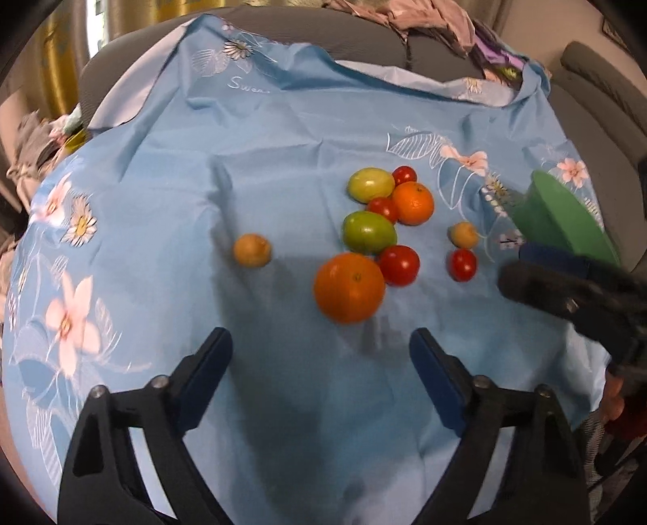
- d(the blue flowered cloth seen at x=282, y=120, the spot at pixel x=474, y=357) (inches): 12
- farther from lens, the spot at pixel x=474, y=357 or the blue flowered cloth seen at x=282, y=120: blue flowered cloth seen at x=282, y=120
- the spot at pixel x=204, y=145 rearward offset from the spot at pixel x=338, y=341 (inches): 3
